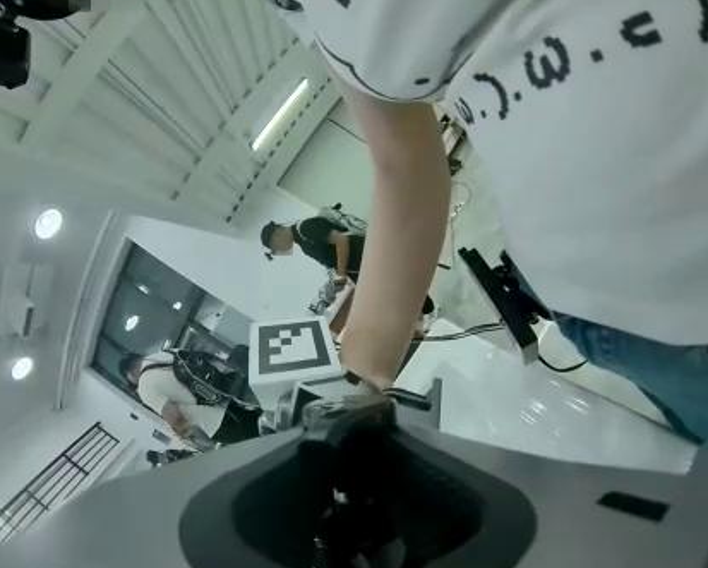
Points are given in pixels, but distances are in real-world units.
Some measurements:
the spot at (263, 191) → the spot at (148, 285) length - 3.04 metres
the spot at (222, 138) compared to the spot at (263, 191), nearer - the spot at (222, 138)
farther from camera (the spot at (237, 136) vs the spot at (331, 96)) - the spot at (331, 96)
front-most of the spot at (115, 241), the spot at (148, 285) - the spot at (115, 241)
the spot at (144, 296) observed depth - 4.40 metres
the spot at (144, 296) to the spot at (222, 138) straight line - 3.79 metres
